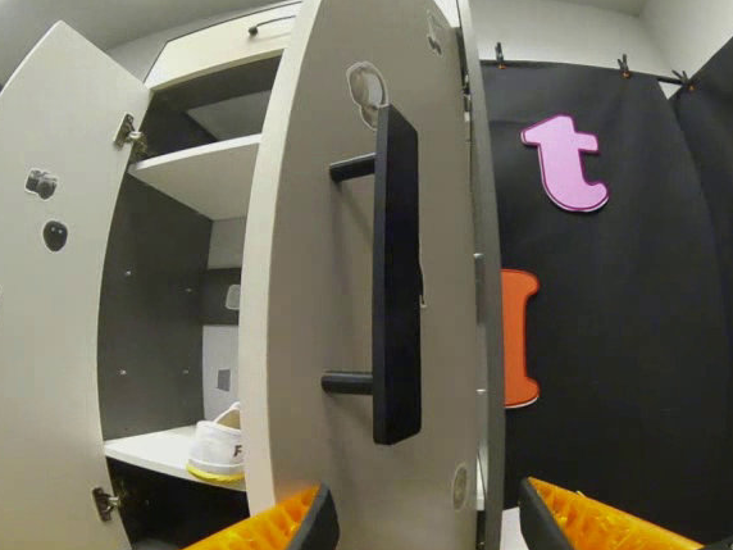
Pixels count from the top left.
The distance between the lens and the surface at (156, 530) is 47.8cm.
The z-distance from the camera to the surface at (176, 245) is 67.6cm.
distance from the surface at (725, 331) to the surface at (660, 282) is roughly 21.1cm
Comparing how far the surface at (725, 331) and the surface at (292, 203) are from the camera, the nearer is the surface at (292, 203).
